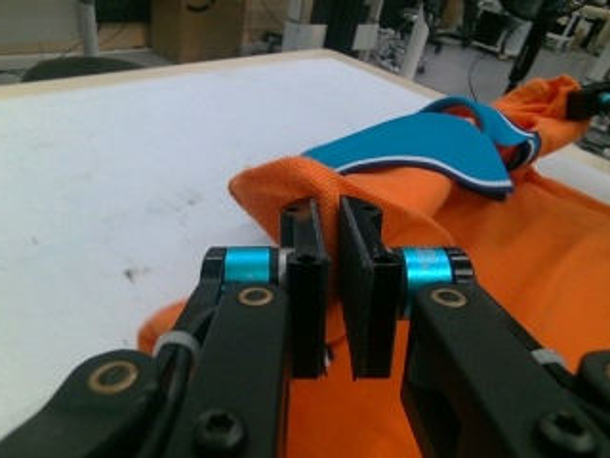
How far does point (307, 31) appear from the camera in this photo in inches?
84.64

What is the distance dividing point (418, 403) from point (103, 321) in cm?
16.3

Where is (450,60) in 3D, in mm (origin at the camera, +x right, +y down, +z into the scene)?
(1256, -1458, 3607)

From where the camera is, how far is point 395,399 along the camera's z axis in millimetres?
188

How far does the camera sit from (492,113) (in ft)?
0.984

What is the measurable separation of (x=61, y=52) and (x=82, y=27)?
0.403 metres

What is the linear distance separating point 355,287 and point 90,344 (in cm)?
14.3

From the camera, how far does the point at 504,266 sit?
0.947 feet

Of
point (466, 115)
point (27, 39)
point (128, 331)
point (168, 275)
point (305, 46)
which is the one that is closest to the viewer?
point (128, 331)

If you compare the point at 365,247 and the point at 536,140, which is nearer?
the point at 365,247

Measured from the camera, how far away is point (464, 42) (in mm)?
3784

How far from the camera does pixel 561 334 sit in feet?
0.800

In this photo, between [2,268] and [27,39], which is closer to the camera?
[2,268]

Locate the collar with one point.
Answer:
[420,147]

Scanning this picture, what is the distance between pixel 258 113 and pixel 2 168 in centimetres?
23.1

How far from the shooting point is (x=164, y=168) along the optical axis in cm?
30.5

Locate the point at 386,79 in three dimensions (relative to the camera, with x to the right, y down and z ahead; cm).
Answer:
(12.0, -22.2, 61.8)

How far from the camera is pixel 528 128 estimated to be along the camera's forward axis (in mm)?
322
